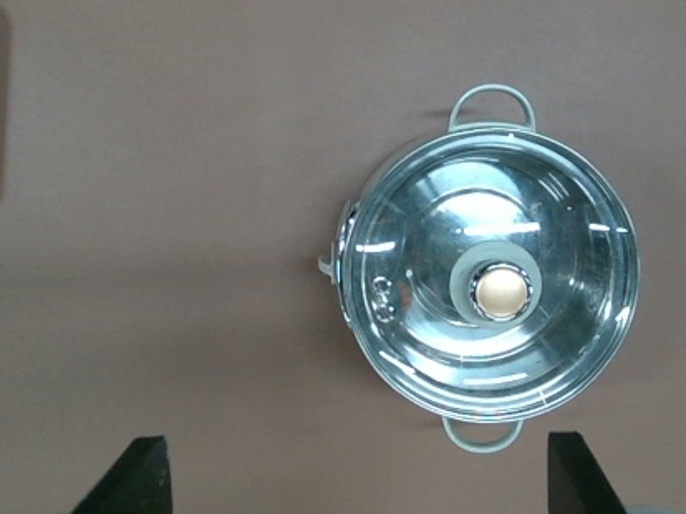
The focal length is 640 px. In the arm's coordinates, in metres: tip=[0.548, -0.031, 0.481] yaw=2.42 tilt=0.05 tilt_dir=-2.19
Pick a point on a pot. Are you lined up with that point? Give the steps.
Pot: pixel (484, 271)
Going straight down, the gripper lands at: (388, 248)
Error right in the image ≈ 0.073 m
Error up in the image ≈ -0.005 m
Image right, in the arm's axes = (cos(yaw), sin(yaw)) = (cos(2.42), sin(2.42)) = (-0.751, 0.661)
Image up, in the arm's axes = (-sin(yaw), cos(yaw)) = (-0.661, -0.751)
Move = error right × image right + error up × image up = 0.073 × (-0.751, 0.661) + (-0.005) × (-0.661, -0.751) = (-0.052, 0.052) m
Goal = tip + move = (0.548, -0.031) + (-0.052, 0.052) = (0.496, 0.021) m
Distance to move = √((-0.052)² + 0.052²) = 0.074 m
Lined up (within 0.02 m)? 0.074 ≥ 0.02, so no
